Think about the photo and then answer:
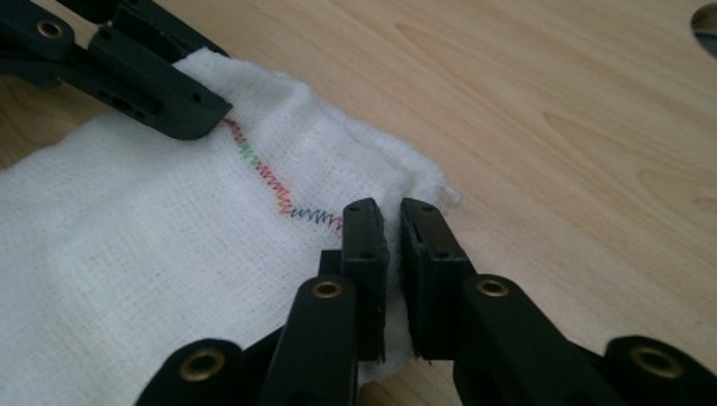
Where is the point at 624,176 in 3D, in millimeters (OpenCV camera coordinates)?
(98, -10, 134)

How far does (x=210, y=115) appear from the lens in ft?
0.333

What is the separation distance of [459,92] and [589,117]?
0.172ft

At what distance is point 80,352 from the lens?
0.086m

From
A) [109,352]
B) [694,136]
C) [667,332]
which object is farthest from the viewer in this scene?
[694,136]

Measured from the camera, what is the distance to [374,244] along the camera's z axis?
0.245ft

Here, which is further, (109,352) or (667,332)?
(667,332)

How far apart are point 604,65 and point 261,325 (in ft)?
0.568

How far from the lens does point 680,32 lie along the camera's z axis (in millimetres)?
168

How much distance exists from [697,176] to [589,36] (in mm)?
77

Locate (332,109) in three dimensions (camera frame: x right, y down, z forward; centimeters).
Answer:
(-1.0, -3.7, 14.4)

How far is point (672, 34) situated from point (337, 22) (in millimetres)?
154

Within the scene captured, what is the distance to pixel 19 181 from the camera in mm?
114

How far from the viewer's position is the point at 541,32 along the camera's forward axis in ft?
0.549

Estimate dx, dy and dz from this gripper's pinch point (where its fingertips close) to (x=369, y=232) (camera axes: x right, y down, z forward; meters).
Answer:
(-0.006, 0.000, -0.033)

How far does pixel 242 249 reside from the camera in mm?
97

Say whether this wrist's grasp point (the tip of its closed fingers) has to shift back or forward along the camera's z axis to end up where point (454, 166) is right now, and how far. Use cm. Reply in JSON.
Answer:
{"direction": "forward", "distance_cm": 2.3}

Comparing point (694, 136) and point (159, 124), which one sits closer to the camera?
point (159, 124)

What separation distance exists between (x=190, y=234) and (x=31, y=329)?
1.64 inches

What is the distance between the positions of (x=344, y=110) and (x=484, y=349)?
10.9cm

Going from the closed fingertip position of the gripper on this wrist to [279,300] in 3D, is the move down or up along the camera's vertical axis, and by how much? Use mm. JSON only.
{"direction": "down", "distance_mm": 18}

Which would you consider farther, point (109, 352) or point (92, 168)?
point (92, 168)

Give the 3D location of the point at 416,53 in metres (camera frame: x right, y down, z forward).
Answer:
(0.026, -0.066, 0.161)

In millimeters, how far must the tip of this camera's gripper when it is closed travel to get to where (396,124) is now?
49

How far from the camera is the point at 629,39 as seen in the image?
0.544 feet

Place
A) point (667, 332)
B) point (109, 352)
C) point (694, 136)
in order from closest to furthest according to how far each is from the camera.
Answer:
point (109, 352) → point (667, 332) → point (694, 136)

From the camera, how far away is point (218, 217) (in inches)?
3.99
